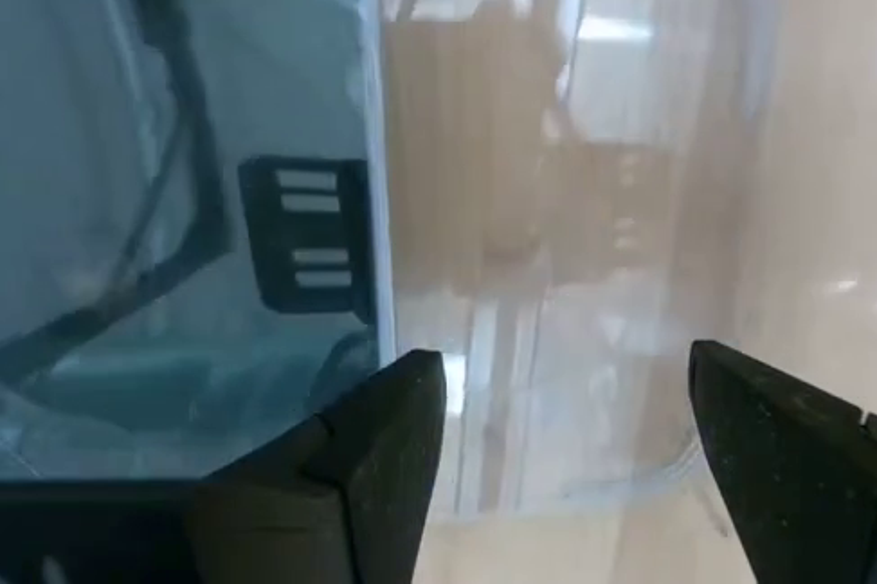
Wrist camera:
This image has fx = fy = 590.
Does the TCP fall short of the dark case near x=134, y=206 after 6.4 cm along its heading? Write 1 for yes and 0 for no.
0
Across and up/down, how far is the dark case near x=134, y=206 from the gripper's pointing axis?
Aligning the claw with the dark case near x=134, y=206 in the tool frame takes 9.6 cm to the left and 2.1 cm up.
